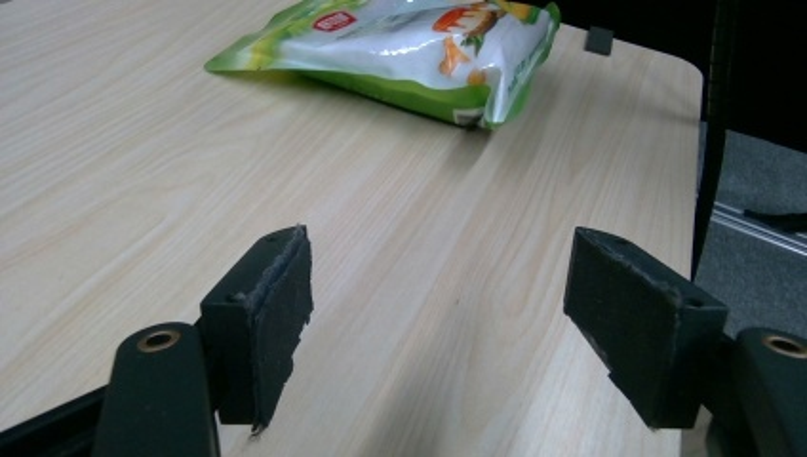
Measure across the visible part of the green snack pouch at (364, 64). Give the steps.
Actual size ~ 21.3 cm
Edge pixels: (206, 64), (539, 64)
Size in the image = 539 - 206 = 333 px
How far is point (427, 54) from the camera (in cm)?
22.5
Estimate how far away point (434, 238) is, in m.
0.20
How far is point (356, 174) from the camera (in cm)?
22.1
